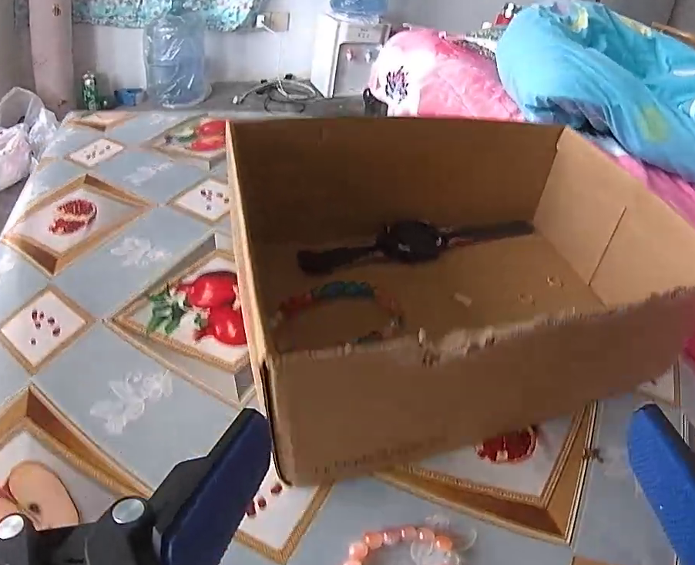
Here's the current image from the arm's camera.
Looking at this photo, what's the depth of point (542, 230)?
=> I'd estimate 441 mm.
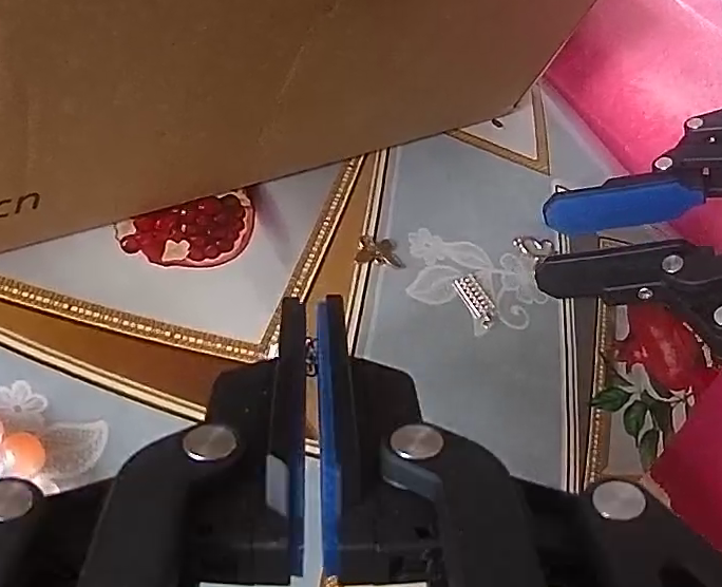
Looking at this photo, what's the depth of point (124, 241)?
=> I'd estimate 166 mm.
